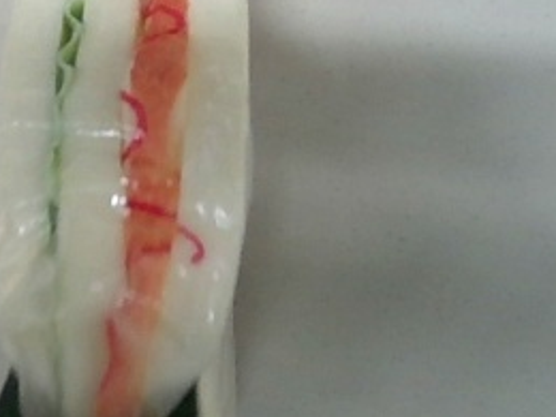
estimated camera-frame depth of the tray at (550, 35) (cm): 21.2
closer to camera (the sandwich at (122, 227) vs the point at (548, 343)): sandwich at (122, 227)
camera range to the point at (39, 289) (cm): 12.6
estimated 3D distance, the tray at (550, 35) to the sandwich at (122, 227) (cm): 13.1
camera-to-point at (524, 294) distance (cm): 23.6
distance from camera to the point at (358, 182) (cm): 22.2
